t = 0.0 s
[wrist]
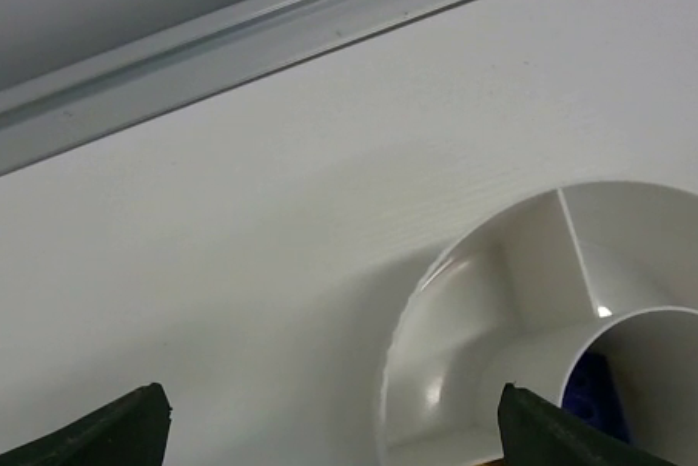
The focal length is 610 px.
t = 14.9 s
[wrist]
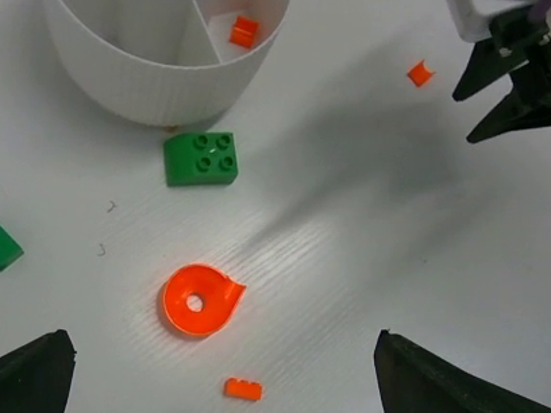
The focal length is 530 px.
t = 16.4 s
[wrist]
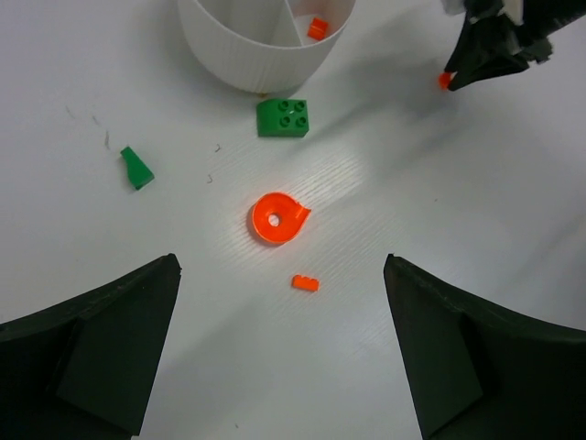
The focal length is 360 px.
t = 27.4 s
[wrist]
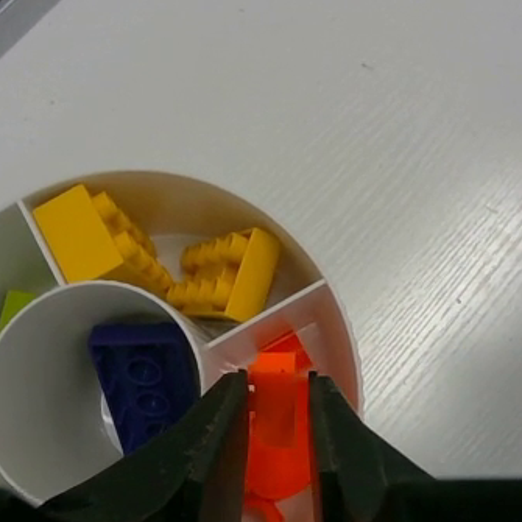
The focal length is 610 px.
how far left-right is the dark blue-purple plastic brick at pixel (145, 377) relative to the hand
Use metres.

0.049 m to the left

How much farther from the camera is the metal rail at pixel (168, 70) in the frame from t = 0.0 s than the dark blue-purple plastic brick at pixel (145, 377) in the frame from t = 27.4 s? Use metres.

0.073 m

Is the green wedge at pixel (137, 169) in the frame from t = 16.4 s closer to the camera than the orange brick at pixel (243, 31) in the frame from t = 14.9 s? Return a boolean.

True

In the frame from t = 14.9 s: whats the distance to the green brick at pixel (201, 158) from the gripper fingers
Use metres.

0.237 m

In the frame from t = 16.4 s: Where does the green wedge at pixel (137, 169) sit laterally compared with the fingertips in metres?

0.128 m to the left

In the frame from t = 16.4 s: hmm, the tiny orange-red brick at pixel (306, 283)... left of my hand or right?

Right

